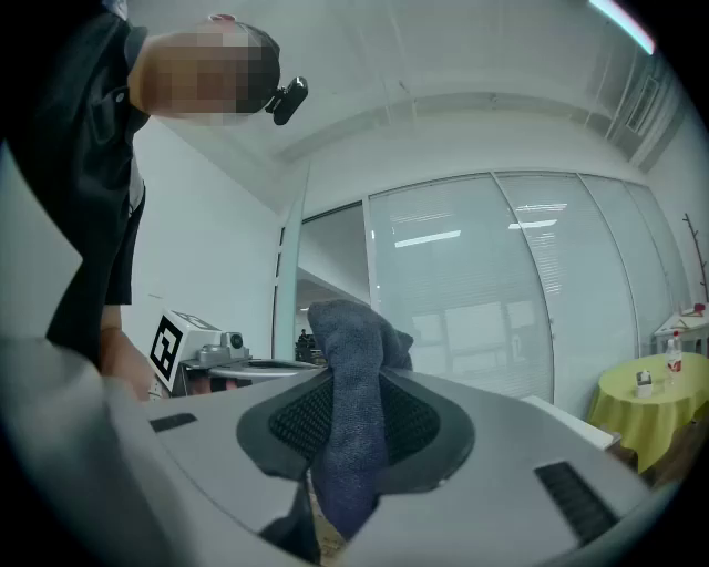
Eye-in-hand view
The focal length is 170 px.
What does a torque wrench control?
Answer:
How tightly a bolt or nut is turned
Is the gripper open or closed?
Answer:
The gripper is closed on a piece of dark blue fabric.
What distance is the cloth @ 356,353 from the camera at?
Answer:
Measured from the camera, the cloth @ 356,353 is 0.10m away.
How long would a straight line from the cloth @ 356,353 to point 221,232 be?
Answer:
The 3D distance between the cloth @ 356,353 and point 221,232 comes to 1.56m.
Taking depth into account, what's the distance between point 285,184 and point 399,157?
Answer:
Taking depth into account, point 285,184 and point 399,157 are 1.43m apart.
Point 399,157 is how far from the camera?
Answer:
In camera coordinates, point 399,157 has a depth of 1.33m.
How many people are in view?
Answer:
There is one person in view.
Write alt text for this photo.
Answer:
A fisheye view of a gripper holding dark blue fabric in a white room with glass partitions, while a person with a blurred face stands on the left.
